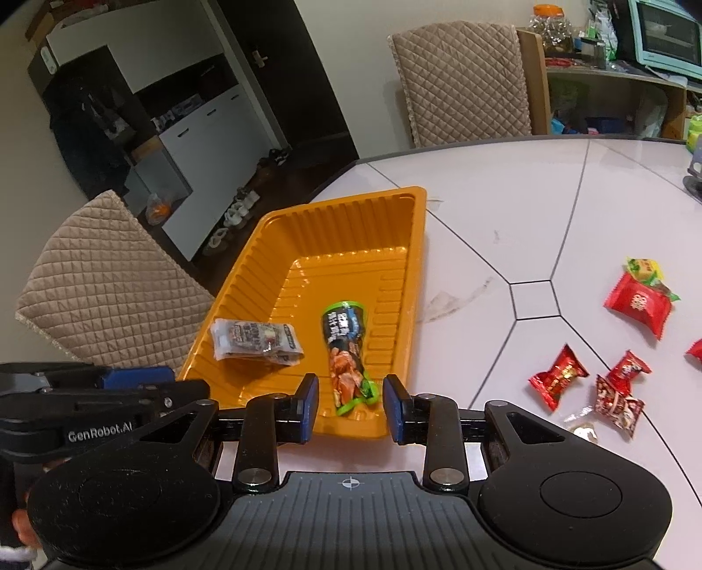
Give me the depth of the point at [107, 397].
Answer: Depth: 11.9 centimetres.
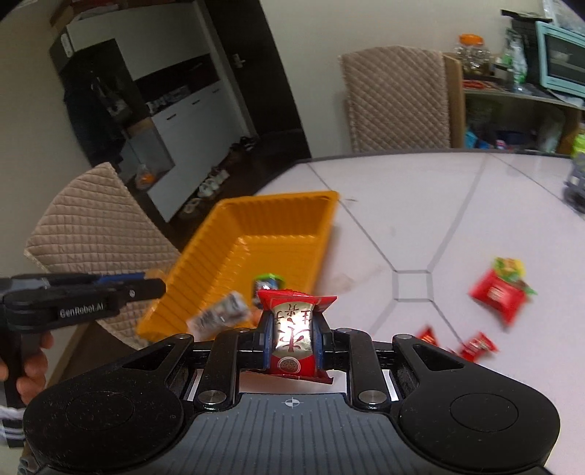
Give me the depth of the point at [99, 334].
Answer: Depth: 154.9 centimetres.
